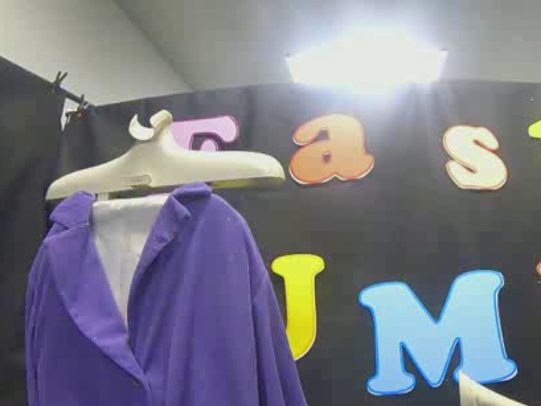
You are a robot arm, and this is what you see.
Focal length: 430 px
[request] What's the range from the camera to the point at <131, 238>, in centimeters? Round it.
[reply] roughly 58 cm
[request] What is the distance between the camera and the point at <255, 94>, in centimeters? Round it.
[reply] roughly 131 cm
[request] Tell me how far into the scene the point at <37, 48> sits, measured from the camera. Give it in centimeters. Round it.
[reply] roughly 180 cm
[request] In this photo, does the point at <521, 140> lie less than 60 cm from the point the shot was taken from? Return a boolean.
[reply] false
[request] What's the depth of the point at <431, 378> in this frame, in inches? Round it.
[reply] roughly 33 in
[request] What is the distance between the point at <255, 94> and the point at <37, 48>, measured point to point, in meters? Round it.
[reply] roughly 1.35 m
